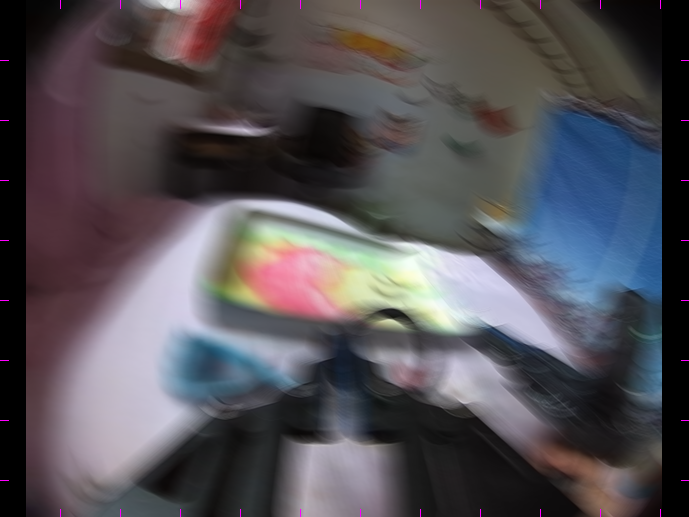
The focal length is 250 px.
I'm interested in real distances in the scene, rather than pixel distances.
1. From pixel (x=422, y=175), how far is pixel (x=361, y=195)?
0.65 m
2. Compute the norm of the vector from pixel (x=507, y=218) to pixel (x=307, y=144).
1.59 m
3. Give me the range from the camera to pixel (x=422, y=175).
2.17 m
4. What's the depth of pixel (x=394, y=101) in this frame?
1.74 m
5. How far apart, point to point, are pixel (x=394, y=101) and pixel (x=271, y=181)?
1.33 m
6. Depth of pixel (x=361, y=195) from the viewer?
2.20 m
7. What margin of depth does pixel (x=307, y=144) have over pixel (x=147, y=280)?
1.42 m
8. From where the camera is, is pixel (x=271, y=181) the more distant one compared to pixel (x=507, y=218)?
yes
